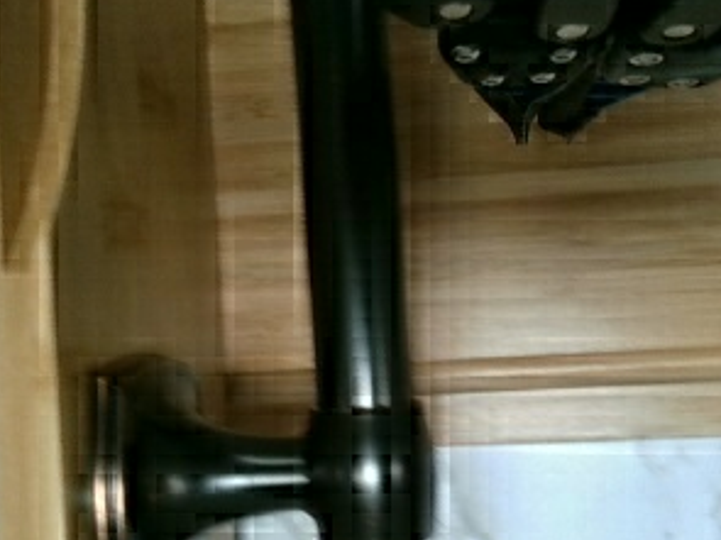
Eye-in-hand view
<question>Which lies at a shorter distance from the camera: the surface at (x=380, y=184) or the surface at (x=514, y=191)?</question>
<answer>the surface at (x=380, y=184)</answer>
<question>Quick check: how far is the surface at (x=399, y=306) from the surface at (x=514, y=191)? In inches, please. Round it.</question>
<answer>around 3 inches</answer>
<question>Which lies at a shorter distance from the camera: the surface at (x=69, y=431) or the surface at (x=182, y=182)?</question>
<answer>the surface at (x=69, y=431)</answer>
